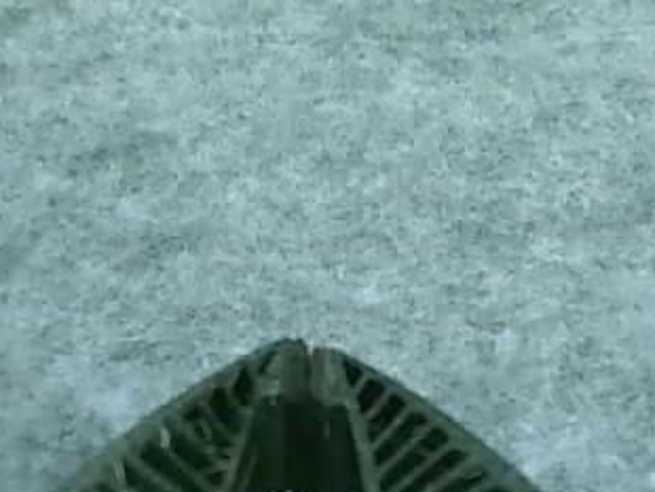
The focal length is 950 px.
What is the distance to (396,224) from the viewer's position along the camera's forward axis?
0.174 meters

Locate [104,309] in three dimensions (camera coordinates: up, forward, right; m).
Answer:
(-0.011, 0.169, -0.039)

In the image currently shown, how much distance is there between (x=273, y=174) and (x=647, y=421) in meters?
0.079

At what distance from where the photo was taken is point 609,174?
0.176 metres

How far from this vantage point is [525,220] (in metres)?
0.173

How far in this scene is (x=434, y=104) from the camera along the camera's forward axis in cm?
18.2

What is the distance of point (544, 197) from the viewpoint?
17.5 cm

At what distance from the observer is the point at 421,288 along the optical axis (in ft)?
0.556

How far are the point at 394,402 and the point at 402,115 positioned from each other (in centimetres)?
7.9

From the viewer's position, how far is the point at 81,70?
186 millimetres

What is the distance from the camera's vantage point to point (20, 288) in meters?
0.171

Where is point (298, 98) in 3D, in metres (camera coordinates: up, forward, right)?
(0.029, 0.183, -0.006)

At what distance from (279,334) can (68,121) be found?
59 millimetres

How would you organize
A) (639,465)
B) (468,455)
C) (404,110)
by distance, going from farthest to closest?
1. (404,110)
2. (639,465)
3. (468,455)

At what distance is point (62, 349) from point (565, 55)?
0.109m

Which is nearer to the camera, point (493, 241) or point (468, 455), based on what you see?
point (468, 455)

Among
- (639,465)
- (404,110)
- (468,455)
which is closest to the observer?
(468,455)

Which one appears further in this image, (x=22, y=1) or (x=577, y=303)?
(x=22, y=1)

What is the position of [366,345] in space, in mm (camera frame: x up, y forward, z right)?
(-17, 166, 7)

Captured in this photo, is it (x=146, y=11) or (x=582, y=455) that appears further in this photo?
(x=146, y=11)

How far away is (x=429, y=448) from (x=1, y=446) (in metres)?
0.085

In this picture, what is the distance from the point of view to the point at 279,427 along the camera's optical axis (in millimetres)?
115

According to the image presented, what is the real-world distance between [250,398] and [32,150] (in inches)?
3.34
